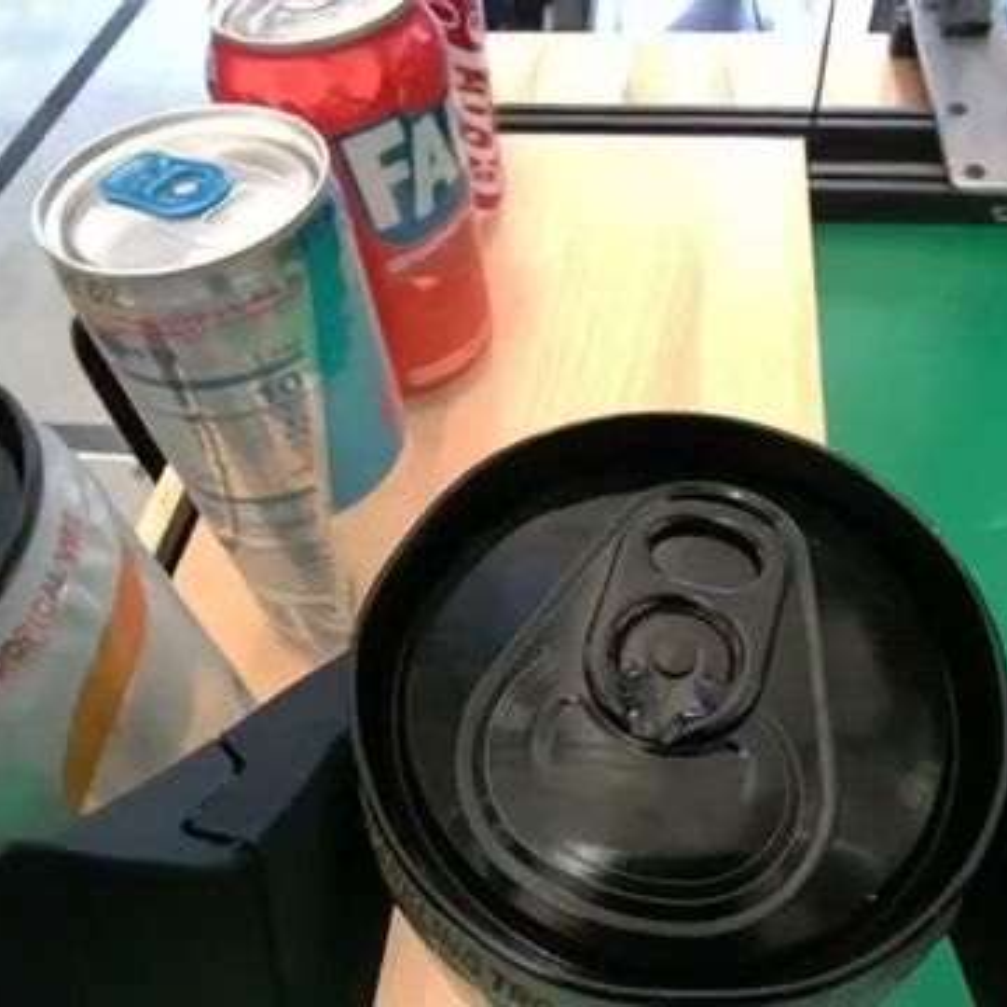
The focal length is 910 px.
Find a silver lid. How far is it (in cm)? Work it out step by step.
Location: (188, 186)
Endpoints: (34, 226), (325, 154)
Apparent size = √((325 - 34)² + (226 - 154)²) = 300 px
True size ≈ 5.0 cm
Distance = focal length × true size / apparent size = 910 × 5.0 / 300 = 15.2 cm
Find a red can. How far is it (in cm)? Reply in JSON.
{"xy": [339, 60], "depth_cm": 21.2}
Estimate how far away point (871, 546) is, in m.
0.089
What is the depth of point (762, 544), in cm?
8.5
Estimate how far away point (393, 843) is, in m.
0.072
